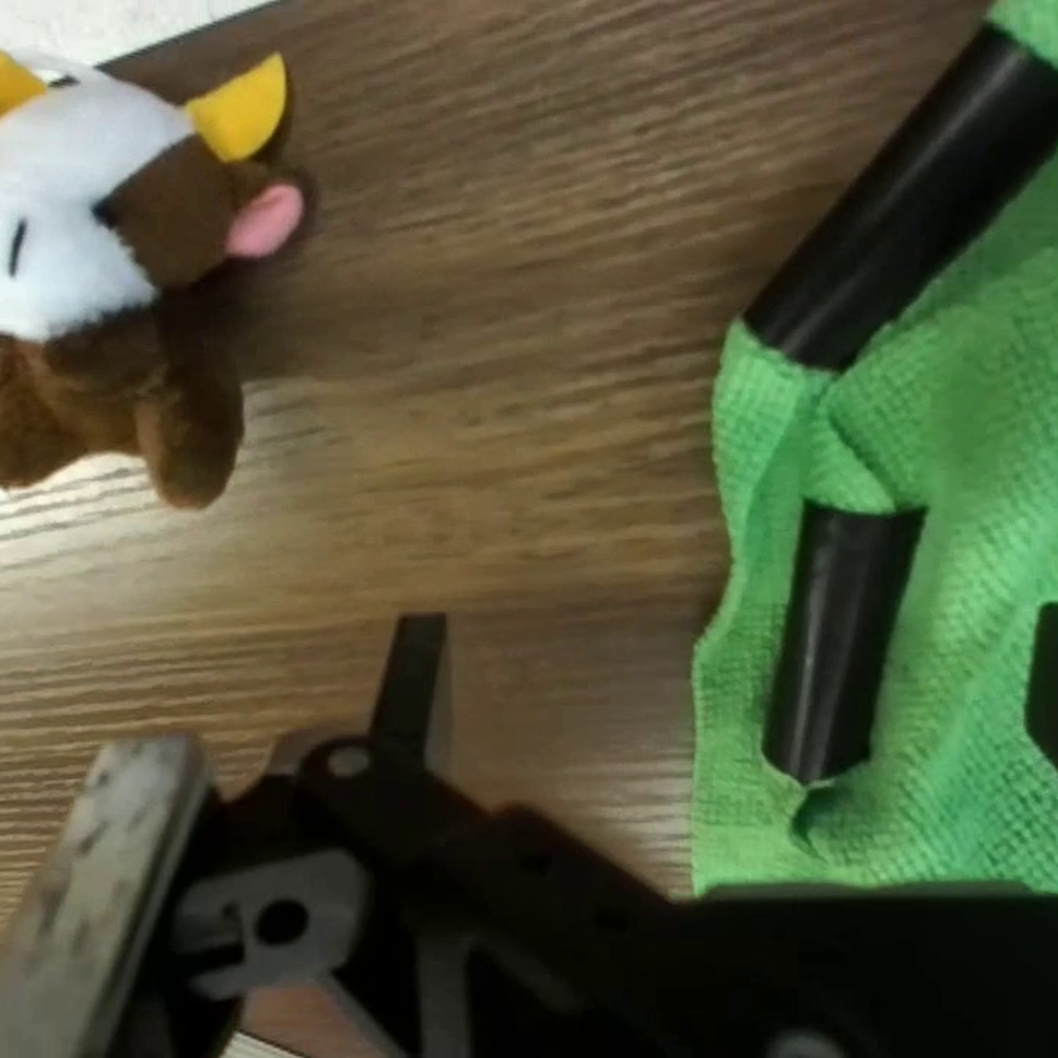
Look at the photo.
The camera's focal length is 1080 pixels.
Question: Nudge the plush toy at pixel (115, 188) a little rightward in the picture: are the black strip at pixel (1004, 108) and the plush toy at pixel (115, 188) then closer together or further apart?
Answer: Closer together

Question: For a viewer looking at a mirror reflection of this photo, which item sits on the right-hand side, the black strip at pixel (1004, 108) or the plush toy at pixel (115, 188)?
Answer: The plush toy

